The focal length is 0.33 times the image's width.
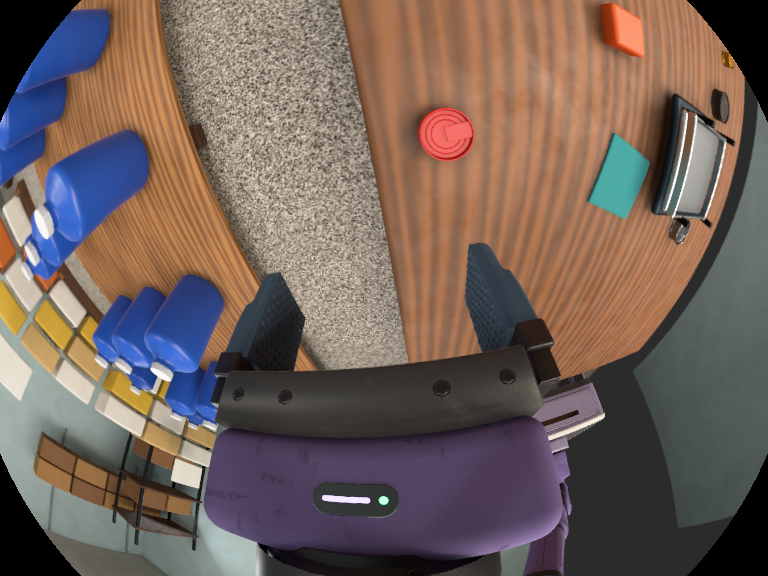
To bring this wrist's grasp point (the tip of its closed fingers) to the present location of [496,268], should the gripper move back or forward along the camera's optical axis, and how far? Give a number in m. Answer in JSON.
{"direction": "back", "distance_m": 0.034}

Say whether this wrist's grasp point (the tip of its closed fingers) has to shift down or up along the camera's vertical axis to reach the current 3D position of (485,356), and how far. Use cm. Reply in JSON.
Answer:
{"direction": "down", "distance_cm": 2.0}

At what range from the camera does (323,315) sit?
1.544 m

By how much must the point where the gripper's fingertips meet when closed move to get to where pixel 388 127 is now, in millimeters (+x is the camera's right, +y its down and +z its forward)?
(8, -131, 48)

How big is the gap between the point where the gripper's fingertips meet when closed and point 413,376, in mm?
73

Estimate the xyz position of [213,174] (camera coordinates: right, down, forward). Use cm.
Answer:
(-78.2, -52.0, 88.9)

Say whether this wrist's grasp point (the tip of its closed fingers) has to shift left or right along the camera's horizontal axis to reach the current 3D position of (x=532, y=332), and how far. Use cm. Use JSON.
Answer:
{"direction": "right", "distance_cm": 5.2}

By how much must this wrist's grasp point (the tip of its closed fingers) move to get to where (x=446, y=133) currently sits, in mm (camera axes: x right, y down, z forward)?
(53, -121, 39)

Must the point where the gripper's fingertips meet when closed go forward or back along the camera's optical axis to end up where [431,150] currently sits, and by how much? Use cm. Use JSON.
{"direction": "forward", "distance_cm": 5.1}

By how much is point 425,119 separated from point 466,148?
0.141 ft

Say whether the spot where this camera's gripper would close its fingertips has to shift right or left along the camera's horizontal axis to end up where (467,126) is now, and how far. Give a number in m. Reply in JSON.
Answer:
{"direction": "right", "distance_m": 0.070}

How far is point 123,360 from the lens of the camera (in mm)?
819

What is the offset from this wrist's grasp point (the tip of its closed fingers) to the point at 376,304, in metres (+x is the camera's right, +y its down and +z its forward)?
(-0.040, 0.099, 1.352)

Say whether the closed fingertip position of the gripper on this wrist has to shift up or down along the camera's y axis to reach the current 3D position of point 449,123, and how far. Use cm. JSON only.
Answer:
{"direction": "up", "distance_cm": 12.9}

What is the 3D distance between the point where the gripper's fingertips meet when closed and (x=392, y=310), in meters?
1.398

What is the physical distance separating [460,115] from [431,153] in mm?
41

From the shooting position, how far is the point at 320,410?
0.194 ft

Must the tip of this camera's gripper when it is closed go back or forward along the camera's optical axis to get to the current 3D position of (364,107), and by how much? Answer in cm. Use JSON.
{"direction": "forward", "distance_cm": 3.7}

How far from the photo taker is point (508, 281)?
0.091 meters

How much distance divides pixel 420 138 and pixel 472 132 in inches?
1.71
